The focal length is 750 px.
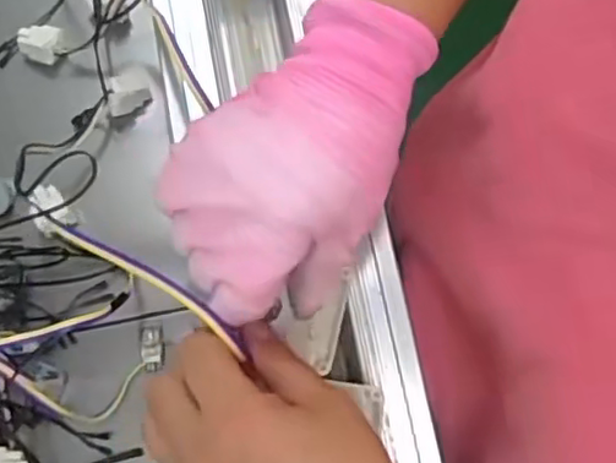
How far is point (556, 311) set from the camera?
0.811ft

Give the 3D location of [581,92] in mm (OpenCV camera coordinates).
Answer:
(87, -44, 235)

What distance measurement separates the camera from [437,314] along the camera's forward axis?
14.09 inches

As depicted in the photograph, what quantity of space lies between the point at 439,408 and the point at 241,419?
13.4 cm

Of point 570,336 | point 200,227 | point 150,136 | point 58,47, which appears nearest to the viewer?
point 570,336

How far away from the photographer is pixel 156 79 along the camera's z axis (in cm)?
59.8

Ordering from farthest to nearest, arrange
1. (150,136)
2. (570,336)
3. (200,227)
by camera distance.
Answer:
(150,136), (200,227), (570,336)

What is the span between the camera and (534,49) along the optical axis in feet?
0.846

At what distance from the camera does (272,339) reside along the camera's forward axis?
0.319 metres

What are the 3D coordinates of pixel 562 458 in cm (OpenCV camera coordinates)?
(8.2, 7.2, 24.6)

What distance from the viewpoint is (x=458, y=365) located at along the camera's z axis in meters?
0.339

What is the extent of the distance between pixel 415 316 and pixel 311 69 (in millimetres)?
155

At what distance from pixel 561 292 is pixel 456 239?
0.078 meters

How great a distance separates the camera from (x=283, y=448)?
0.276m

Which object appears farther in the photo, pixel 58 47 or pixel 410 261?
pixel 58 47

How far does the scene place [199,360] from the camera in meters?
0.290

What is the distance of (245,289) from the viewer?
11.22 inches

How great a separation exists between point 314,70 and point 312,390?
126 millimetres

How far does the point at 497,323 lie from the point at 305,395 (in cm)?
7.9

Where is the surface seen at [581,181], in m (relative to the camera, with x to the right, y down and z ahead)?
(0.087, -0.016, 0.236)

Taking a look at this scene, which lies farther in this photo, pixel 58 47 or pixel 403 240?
pixel 58 47

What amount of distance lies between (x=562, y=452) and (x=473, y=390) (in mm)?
78
